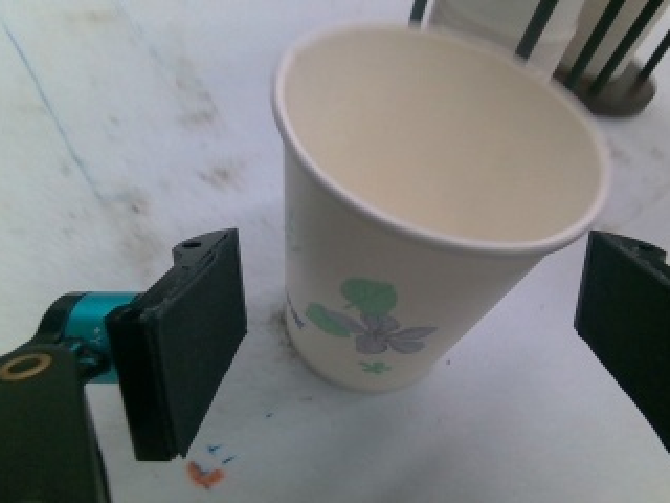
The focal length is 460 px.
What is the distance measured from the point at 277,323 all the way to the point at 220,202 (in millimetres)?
57

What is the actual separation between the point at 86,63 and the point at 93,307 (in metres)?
0.184

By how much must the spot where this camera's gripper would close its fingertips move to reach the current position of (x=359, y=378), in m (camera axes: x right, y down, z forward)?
(-0.012, 0.028, 0.015)

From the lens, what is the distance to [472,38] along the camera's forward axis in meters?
0.208

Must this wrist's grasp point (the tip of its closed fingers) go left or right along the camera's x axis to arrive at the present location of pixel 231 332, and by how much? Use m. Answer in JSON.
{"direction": "left", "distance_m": 0.041}

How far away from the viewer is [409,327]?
99 mm

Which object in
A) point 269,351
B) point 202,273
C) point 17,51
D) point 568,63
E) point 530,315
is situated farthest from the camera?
point 568,63

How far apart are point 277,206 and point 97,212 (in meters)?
0.062

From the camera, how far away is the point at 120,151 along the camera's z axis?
185mm

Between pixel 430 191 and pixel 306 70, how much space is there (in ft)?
0.179

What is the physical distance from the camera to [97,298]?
83 millimetres

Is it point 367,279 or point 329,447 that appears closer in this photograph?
point 367,279

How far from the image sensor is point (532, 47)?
0.185 meters

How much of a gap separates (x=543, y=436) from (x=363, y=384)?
0.059 meters

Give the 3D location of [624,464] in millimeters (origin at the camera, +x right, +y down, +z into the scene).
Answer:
(89, 66, 132)

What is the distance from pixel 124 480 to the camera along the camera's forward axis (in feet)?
0.371

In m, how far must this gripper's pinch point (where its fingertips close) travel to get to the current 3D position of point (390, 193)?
0.037

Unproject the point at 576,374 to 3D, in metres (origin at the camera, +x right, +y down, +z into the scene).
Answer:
(0.084, 0.042, 0.150)

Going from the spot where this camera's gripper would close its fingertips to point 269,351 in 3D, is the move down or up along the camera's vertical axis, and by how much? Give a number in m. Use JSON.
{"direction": "down", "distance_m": 0.023}

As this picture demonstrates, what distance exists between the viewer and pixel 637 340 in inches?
3.15

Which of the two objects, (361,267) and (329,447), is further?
(329,447)

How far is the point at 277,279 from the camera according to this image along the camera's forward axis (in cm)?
15.7

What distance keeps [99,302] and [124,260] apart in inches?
3.04

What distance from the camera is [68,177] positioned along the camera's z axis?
0.566 ft

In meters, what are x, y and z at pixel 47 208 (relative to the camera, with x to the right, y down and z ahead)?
(-0.098, -0.015, 0.162)

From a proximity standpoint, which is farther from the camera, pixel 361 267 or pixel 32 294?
pixel 32 294

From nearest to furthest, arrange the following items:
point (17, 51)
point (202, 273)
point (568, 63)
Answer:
point (202, 273) → point (17, 51) → point (568, 63)
